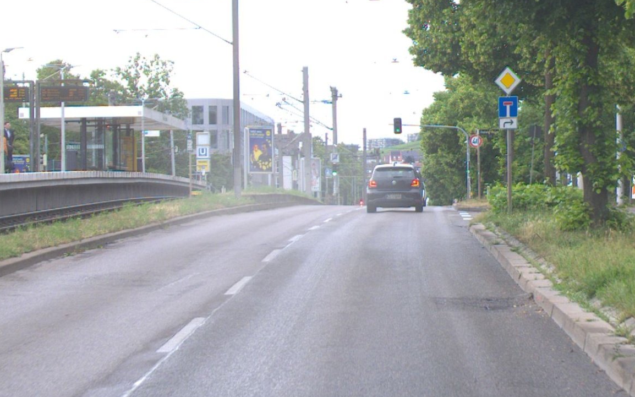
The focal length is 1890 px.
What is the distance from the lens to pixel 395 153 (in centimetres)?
5506

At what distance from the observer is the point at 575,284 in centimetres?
1992

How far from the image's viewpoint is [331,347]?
14.8 meters

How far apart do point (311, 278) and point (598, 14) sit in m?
7.99

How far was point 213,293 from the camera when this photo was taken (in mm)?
20447

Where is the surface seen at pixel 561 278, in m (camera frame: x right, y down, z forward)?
(2.72, 0.88, 20.95)

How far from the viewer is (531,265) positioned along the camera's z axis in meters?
23.6

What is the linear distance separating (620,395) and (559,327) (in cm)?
478

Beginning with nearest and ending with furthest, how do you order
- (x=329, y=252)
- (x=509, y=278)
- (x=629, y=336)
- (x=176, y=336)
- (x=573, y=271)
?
(x=629, y=336)
(x=176, y=336)
(x=573, y=271)
(x=509, y=278)
(x=329, y=252)

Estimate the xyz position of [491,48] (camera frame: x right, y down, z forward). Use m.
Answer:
(5.50, -4.69, 59.39)

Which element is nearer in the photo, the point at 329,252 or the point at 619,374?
the point at 619,374

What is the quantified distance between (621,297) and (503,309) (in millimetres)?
2427

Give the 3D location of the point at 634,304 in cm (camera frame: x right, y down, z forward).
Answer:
(269, 89, 1595)

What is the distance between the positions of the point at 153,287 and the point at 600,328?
25.2 ft

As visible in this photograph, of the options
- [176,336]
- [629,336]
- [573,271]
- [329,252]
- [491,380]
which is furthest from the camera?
[329,252]

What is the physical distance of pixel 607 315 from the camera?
53.0ft

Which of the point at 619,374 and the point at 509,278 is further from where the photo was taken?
the point at 509,278

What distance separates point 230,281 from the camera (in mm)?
22407

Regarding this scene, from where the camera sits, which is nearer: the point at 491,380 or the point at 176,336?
the point at 491,380

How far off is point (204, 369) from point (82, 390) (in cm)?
118

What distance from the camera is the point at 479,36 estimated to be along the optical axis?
197 ft

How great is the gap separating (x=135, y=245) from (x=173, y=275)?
270 inches

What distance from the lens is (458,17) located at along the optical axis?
6076 centimetres
